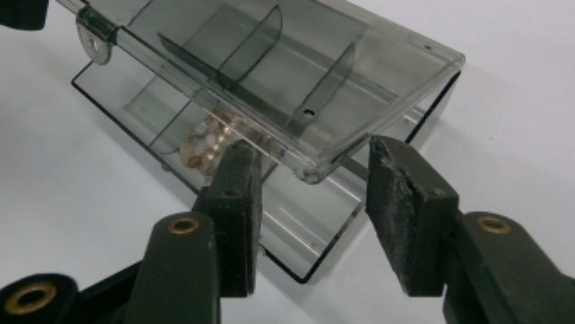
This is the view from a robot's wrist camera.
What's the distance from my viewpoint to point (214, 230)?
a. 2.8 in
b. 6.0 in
a
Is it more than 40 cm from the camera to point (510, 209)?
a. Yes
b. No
b
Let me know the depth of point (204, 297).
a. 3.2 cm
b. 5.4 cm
b
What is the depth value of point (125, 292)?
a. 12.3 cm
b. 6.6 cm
b
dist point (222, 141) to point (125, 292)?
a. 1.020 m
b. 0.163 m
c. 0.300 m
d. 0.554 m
b
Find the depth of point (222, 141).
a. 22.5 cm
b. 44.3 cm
a
